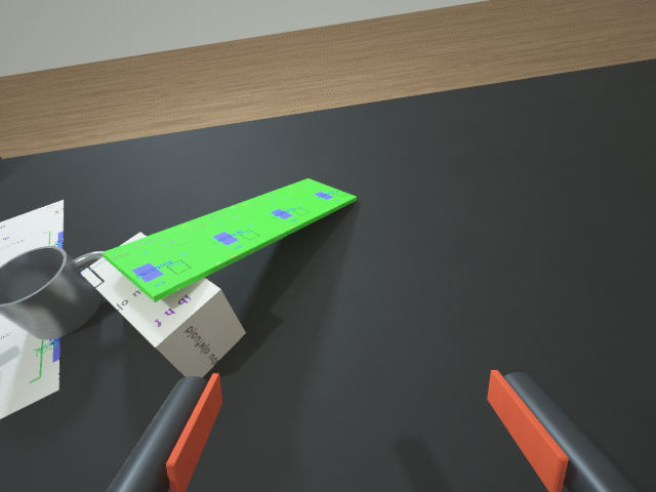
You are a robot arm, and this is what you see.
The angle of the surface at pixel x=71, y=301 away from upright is 1°.
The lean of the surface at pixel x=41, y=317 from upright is 1°.
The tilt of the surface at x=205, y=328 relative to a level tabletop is 90°.
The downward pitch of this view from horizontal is 46°.
